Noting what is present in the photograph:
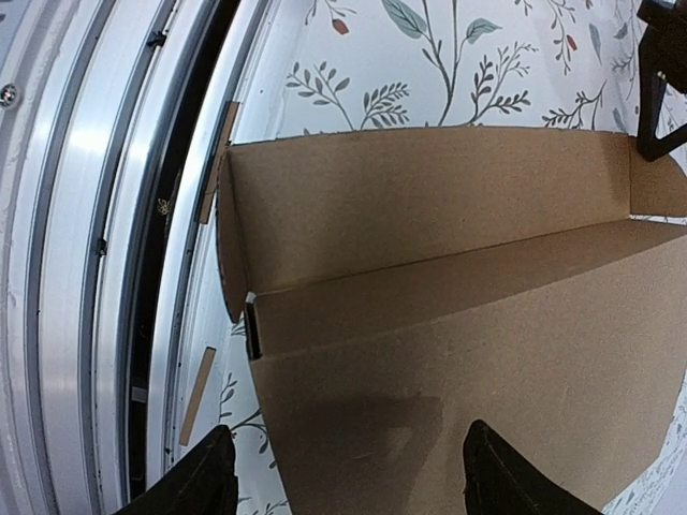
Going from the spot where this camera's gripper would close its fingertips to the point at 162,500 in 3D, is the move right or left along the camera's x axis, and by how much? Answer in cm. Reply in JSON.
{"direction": "left", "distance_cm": 3.8}

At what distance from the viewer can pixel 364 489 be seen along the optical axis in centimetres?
9.8

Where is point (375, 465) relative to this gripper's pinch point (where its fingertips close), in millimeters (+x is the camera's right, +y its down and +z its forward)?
(8, 10, 4)

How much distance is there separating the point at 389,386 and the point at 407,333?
1.6 centimetres

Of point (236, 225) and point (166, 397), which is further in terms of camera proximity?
point (166, 397)

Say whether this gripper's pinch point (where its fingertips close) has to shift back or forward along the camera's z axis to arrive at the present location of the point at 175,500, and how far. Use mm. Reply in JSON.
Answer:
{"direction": "back", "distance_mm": 37}

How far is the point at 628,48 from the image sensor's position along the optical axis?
19.4cm

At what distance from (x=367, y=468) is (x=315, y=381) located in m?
0.035

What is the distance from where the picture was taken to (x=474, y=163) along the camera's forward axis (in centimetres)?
15.8

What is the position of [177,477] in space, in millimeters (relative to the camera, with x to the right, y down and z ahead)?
(-36, 48, 64)

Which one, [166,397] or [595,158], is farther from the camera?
[595,158]

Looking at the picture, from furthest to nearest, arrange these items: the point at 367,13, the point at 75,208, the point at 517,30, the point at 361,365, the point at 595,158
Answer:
the point at 595,158 → the point at 517,30 → the point at 367,13 → the point at 75,208 → the point at 361,365

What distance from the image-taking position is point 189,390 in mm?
160

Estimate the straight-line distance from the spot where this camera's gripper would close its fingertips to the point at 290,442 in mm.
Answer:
17

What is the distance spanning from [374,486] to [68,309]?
0.450ft

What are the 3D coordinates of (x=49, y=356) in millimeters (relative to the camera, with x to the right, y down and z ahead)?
(-131, 45, 121)

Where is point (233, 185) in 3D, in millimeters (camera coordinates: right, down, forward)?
(-42, -27, 132)

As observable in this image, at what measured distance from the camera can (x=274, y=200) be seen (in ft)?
0.447

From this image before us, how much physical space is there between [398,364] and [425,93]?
0.121m

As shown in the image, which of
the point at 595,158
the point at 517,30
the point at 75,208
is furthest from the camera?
the point at 595,158

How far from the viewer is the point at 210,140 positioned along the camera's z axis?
0.145m

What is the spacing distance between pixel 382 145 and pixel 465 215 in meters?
0.050

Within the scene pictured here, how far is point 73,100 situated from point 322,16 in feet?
0.367

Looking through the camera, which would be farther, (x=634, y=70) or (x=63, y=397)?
(x=634, y=70)

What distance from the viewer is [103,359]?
130mm

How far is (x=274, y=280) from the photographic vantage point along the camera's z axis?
0.462 feet

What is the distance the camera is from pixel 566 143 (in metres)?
0.175
